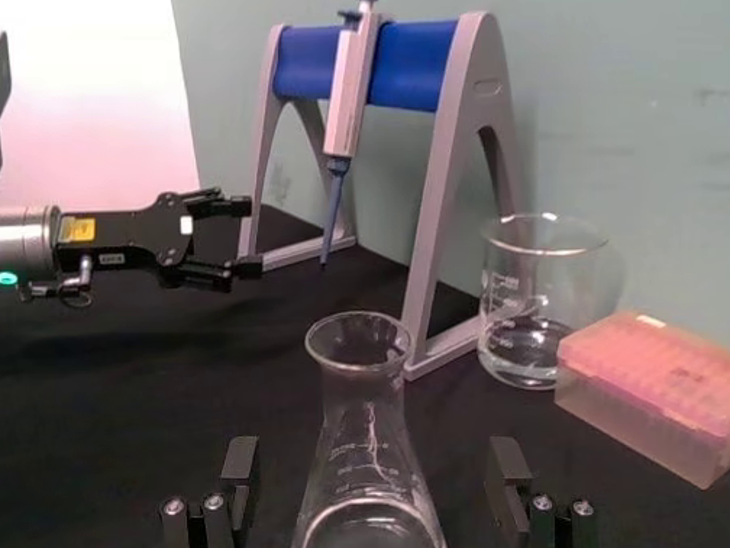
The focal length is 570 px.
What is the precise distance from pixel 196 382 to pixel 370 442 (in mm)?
270

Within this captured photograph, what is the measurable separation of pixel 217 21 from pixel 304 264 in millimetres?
482

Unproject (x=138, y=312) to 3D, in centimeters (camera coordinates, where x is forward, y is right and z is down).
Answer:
(58.2, -23.5, 4.0)

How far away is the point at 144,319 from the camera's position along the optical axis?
568 mm

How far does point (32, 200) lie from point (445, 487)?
95.0 cm

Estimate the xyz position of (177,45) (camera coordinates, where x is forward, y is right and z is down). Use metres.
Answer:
(1.050, -0.351, -0.427)

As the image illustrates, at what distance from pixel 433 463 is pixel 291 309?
25.3cm

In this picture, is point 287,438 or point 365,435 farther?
point 287,438

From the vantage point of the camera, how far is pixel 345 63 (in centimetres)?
47.1

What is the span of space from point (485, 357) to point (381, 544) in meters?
0.232

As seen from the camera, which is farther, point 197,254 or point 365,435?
point 197,254

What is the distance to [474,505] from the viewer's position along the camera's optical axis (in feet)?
1.132

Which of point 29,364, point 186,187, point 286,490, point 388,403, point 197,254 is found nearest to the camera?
point 388,403

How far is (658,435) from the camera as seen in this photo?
36.6 cm

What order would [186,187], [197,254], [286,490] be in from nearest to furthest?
1. [286,490]
2. [197,254]
3. [186,187]

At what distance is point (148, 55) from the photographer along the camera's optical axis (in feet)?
3.370

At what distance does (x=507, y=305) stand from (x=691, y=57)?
206mm

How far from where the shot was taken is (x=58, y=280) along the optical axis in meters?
0.413

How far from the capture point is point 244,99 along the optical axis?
2.985 ft

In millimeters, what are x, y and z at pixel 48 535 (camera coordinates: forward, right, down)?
(323, -184, 152)

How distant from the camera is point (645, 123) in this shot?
41.9 cm

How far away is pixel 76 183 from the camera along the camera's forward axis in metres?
1.030

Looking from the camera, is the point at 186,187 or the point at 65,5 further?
the point at 186,187
